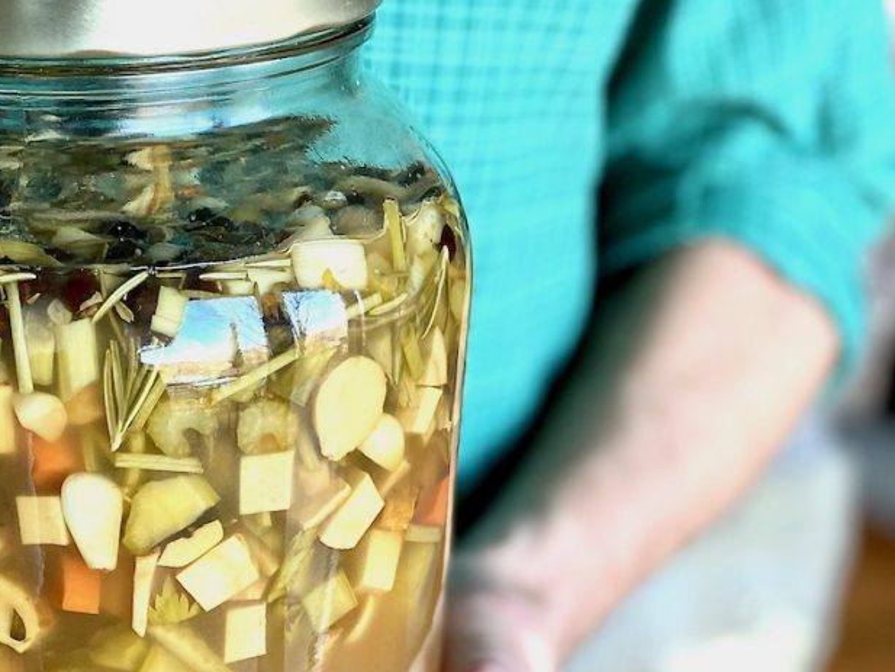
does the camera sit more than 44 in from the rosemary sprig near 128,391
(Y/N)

N

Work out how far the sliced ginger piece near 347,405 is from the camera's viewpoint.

roughly 48.2 cm

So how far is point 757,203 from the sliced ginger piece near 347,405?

roughly 27.0 cm

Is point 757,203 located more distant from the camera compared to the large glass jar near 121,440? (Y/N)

Y

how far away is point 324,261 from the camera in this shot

roughly 46.8 cm

